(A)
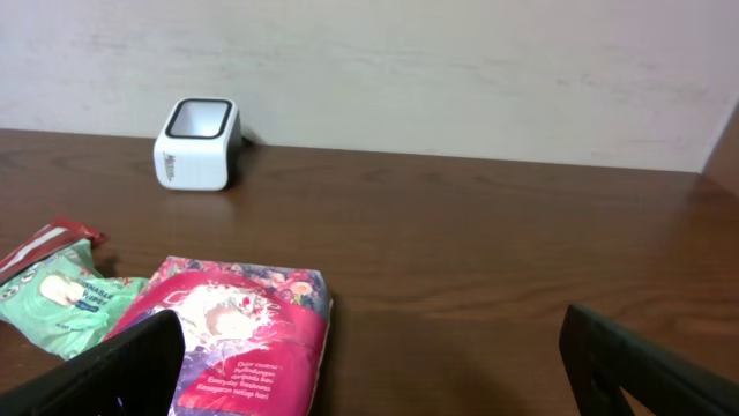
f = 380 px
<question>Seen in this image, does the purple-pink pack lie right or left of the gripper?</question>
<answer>left</answer>
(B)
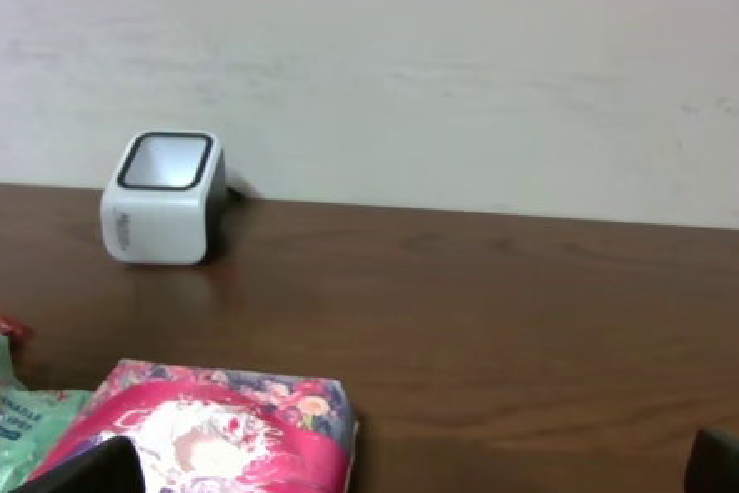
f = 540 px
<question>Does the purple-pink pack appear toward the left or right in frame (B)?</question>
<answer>left</answer>
